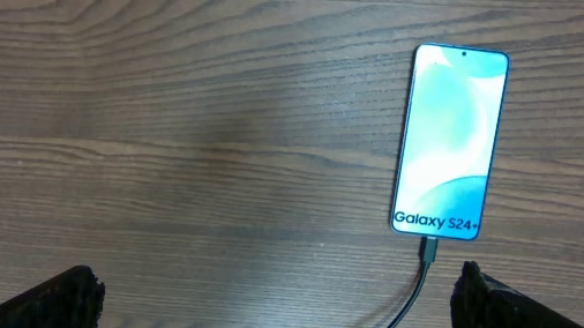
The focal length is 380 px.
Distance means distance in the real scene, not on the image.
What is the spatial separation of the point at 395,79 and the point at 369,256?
0.506 feet

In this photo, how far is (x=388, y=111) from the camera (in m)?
0.316

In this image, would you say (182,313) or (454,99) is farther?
(182,313)

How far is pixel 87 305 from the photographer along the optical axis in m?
0.090

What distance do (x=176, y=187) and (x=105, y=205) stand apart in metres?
0.065

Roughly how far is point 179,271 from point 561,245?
1.105ft

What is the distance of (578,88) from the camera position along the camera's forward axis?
31.5cm

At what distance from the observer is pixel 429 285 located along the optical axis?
0.337 metres

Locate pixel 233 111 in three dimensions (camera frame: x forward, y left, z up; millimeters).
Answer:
(315, 50, 44)

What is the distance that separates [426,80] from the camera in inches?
12.03

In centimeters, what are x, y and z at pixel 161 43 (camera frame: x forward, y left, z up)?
(30.8, 11.0, 10.1)

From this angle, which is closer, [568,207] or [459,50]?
[459,50]

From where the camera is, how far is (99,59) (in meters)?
0.309

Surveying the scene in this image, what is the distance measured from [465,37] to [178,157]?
260 millimetres

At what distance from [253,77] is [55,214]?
0.699 ft

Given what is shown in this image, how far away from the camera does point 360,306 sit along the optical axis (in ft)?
1.113

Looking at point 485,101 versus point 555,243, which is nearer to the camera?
point 485,101

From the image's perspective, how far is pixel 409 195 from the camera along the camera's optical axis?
31.9 cm

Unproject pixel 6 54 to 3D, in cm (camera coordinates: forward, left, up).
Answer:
(30.8, 24.4, 9.3)

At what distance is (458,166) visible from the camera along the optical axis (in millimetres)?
315

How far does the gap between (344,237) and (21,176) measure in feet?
0.950
